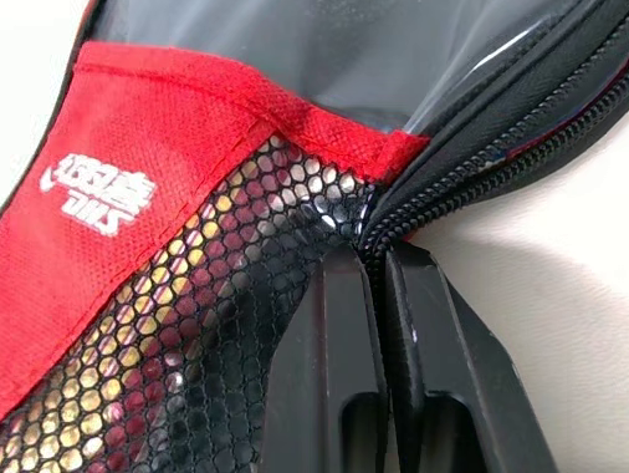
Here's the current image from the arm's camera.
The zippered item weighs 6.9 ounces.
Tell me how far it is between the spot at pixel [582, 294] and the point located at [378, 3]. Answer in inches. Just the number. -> 3.0
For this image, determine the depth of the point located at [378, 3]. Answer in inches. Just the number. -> 4.3
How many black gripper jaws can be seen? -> Two
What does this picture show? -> Black gripper jaws are at the zipper of a bag with red fabric, black mesh and clear plastic, lying on a pale surface.
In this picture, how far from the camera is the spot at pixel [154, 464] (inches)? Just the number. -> 3.5
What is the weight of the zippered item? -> 6.9 ounces
